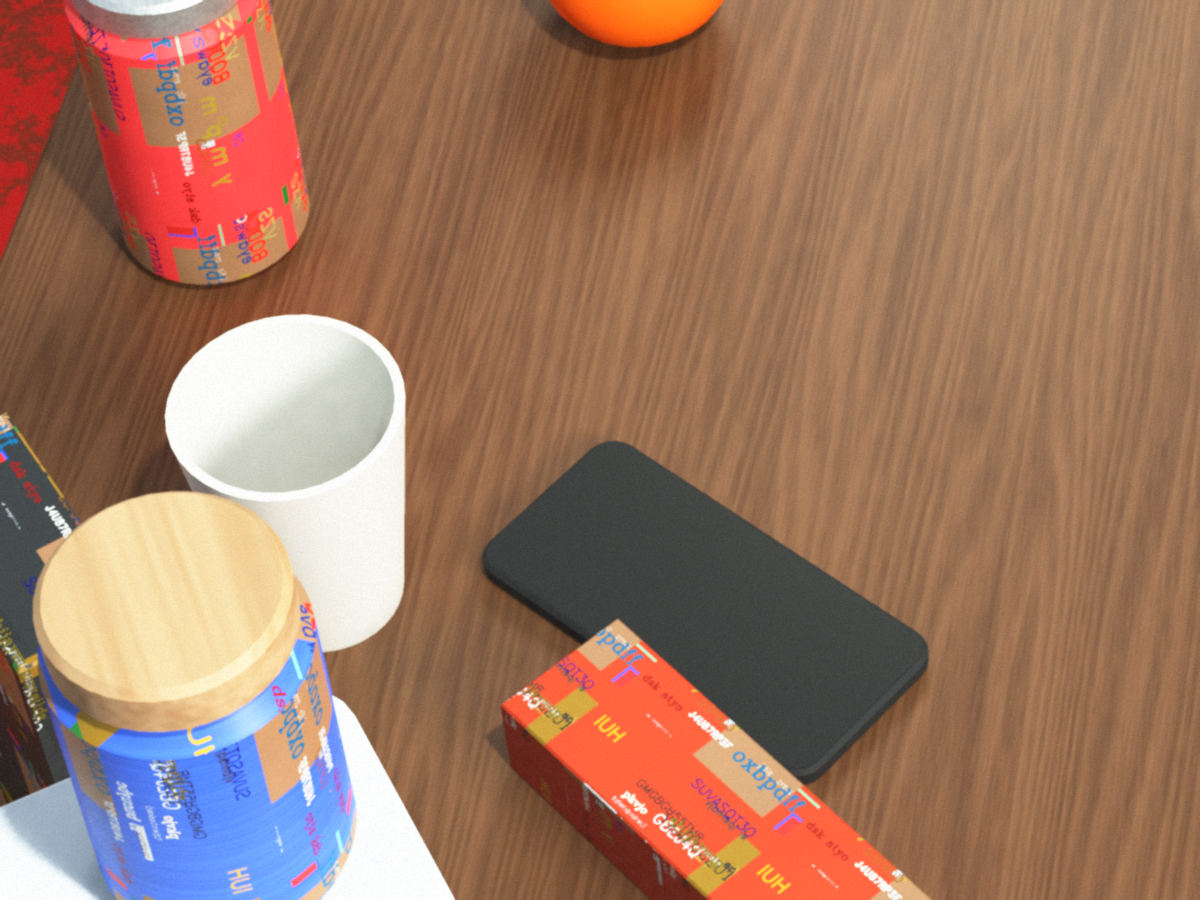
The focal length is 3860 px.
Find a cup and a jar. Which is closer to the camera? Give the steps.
Cup: at (302, 436), depth ≈ 126.4 cm
Jar: at (194, 704), depth ≈ 81.2 cm
Comparison: 81.2 < 126.4
Answer: jar
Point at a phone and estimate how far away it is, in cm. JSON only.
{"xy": [709, 604], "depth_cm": 125.4}
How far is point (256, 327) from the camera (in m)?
1.229
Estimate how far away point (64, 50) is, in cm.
232.7
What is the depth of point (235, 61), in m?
1.289
